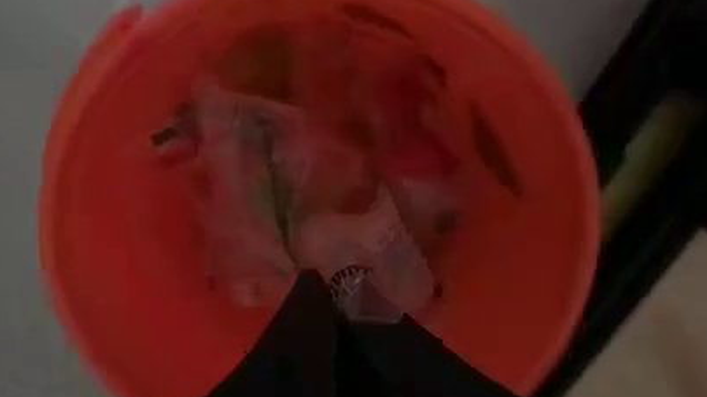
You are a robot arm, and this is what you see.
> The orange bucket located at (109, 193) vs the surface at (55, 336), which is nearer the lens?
orange bucket located at (109, 193)
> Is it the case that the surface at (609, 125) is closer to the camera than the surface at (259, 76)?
no
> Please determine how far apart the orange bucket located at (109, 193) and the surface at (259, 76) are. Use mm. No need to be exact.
70
